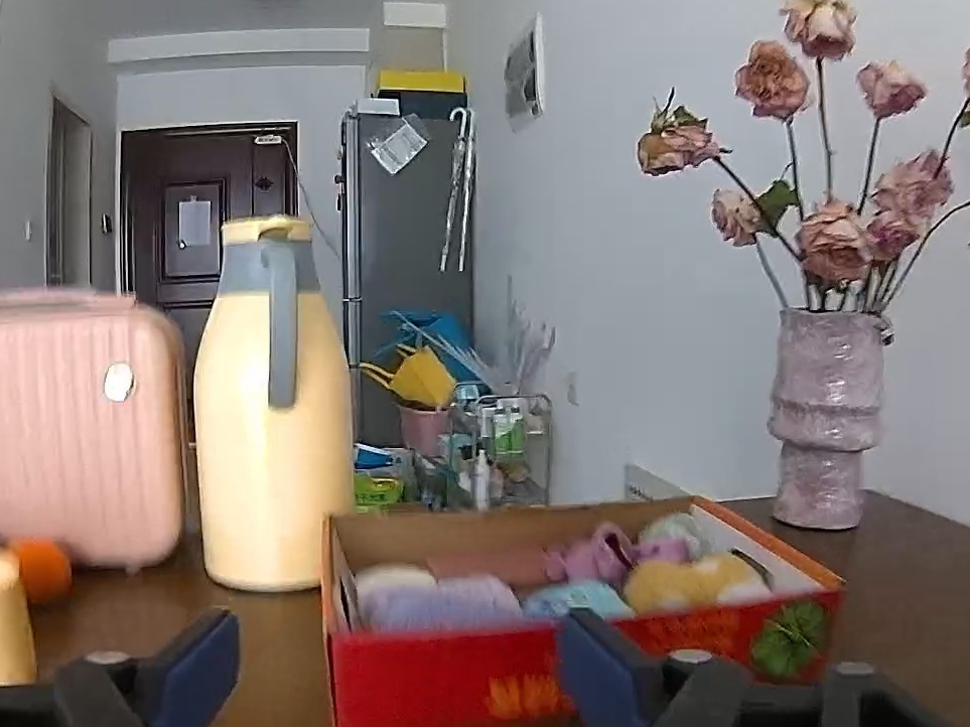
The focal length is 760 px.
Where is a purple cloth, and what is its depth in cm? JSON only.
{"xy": [469, 600], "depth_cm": 50.3}
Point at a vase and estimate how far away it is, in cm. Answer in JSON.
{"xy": [828, 355], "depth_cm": 70.6}
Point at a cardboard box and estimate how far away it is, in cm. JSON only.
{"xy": [397, 683], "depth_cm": 39.6}
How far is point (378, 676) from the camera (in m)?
0.393
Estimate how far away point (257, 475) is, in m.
0.611
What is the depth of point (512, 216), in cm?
268.4
